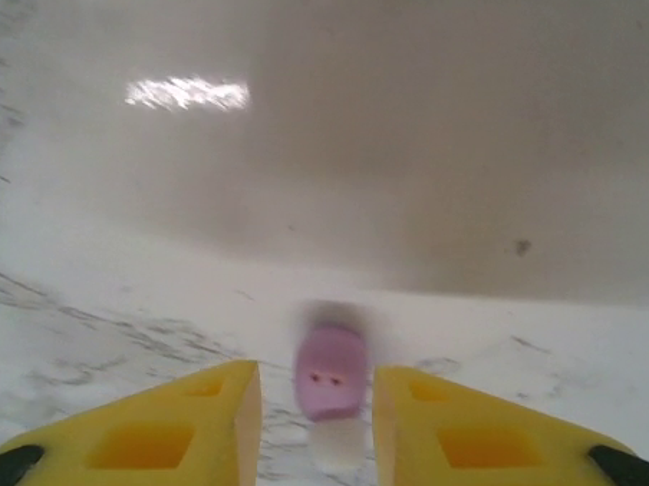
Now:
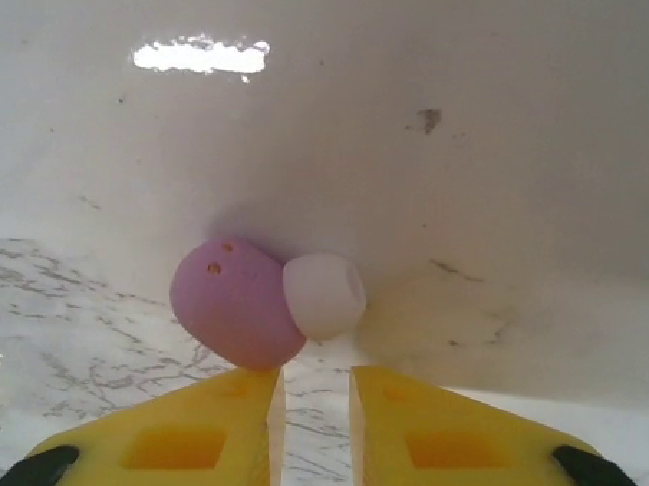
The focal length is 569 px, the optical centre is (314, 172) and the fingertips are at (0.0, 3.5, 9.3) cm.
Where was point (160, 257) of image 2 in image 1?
[286, 333]
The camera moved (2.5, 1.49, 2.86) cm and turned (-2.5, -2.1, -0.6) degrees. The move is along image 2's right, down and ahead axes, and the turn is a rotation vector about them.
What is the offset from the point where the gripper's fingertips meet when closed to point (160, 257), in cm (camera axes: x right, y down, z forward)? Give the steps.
In image 1: (286, 333)
Lens distortion: small
With the camera's turn undone = (286, 333) rotated by (2.5, 2.1, 0.6) degrees = (306, 306)
Disparity in x = 306 - 160 = 146 px
Pixels from centre = 306 - 314 = -8 px
Depth = (focal length × move right - pixels from centre × move ahead) / disparity = (569 × 2.5 - (-8) × 2.86) / 146 = (1422.5 - (-22.88)) / 146 = 1445.38 / 146 = 9.9 cm
Right of the camera = (x - centre x) × depth / focal length = (160 - 314) × 9.9 / 569 = -2.7 cm
Down from the camera = (y - centre y) × depth / focal length = (257 - 172) × 9.9 / 569 = 1.5 cm
Offset = (right, down, depth) - fingertips = (-2.7, 1.5, 9.9) - (0.0, 3.5, 9.3) = (-2.7, -2.0, 0.6) cm
Would the fingertips close on that exact spot? maybe
